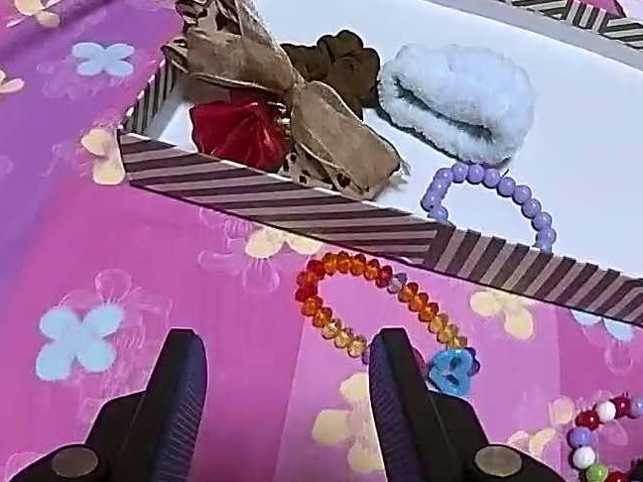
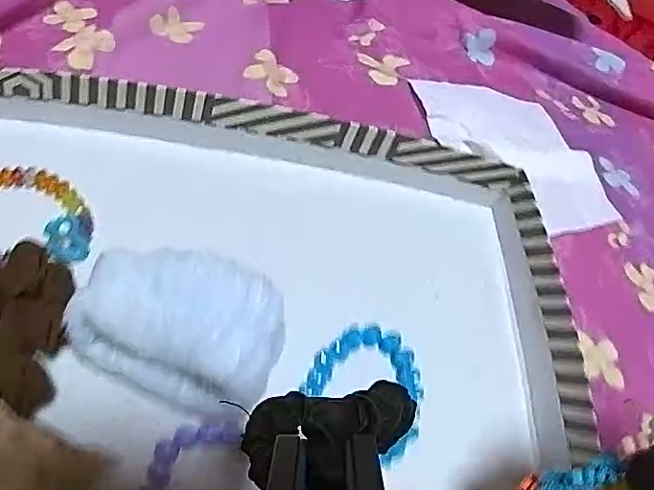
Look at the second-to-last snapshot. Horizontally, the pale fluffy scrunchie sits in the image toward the right.
